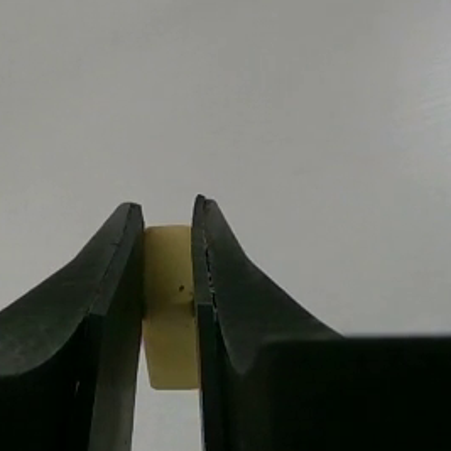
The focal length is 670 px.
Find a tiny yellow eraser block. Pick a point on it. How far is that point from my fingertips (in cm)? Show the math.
Where the fingertips would meet: pixel (170, 216), depth: about 14.9 cm
Tiny yellow eraser block: pixel (169, 336), depth: about 12.7 cm
Forward = object depth - fingertip depth = 12.7 - 14.9 = -2.2 cm
Right of the fingertips: about 0.1 cm
Down from the fingertips: about 2.0 cm
Total distance = sqrt(forward^2 + right^2 + down^2) = sqrt((-2.2)^2 + 0.1^2 + 2.0^2) = 3.0 cm
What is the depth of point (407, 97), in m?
0.341
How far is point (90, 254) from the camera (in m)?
0.108
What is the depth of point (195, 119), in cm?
40.6
